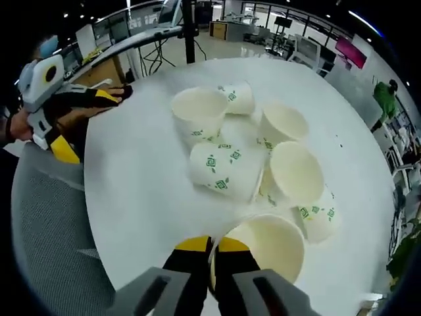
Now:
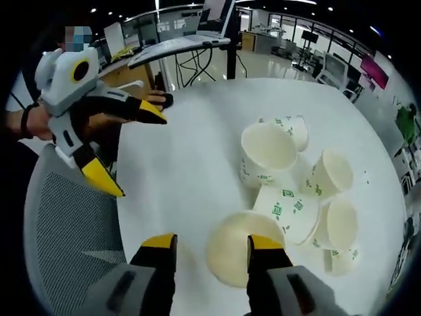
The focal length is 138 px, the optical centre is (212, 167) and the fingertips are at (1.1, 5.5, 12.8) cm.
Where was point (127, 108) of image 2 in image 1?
[86, 97]
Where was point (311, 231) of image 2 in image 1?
[257, 182]
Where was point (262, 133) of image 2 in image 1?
[192, 95]
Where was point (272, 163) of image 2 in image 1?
[200, 117]
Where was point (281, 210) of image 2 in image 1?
[215, 161]
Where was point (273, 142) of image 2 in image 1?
[202, 100]
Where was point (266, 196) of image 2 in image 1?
[199, 150]
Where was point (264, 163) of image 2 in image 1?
[192, 119]
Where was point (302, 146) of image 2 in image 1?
[251, 108]
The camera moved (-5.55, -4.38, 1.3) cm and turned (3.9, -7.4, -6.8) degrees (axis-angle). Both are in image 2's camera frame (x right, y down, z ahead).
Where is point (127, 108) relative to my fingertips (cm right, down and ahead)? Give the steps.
In image 1: (86, 97)
Lens distortion: too large to triangulate
Depth by eye ~ 15.4 cm
Right of the camera ~ -11.8 cm
Down from the camera ~ -8.3 cm
Offset = (right, down, depth) - fingertips = (-11.8, -8.3, 15.4) - (1.1, 5.5, 12.8) = (-12.9, -13.8, 2.6) cm
Between the fingers? no
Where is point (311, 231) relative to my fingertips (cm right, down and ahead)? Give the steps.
In image 1: (257, 182)
Lens distortion: too large to triangulate
Depth by eye ~ 11.9 cm
Right of the camera ~ 12.0 cm
Down from the camera ~ 7.7 cm
Offset = (right, down, depth) - fingertips = (12.0, 7.7, 11.9) - (1.1, 5.5, 12.8) = (10.9, 2.2, -0.9) cm
Between the fingers? no
